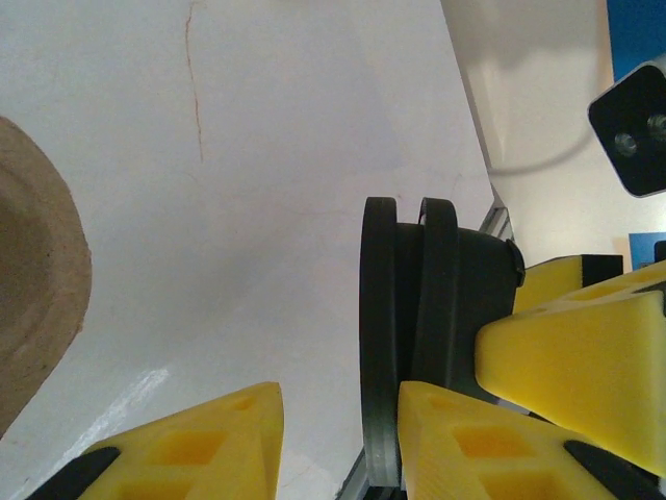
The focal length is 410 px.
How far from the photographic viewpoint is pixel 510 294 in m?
0.106

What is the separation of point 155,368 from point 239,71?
14.8 cm

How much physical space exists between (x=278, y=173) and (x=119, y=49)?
0.304ft

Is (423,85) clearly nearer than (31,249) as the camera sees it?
No

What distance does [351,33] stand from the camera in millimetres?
278

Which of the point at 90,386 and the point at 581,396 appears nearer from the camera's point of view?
the point at 581,396

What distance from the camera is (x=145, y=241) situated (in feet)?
0.555

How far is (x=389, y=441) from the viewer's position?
0.327 feet

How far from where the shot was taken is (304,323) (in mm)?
238

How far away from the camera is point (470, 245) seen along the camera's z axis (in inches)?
4.30

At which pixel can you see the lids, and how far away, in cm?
[381, 344], 9.7 cm

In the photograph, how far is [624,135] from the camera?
0.490ft

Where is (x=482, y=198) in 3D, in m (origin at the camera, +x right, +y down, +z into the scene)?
(0.165, -0.057, 0.454)

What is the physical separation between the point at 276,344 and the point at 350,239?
88mm

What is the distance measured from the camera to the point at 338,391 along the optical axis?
0.261 m

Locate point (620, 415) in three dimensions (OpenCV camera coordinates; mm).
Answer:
(56, 32, 79)

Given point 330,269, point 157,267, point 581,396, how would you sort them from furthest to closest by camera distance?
1. point 330,269
2. point 157,267
3. point 581,396
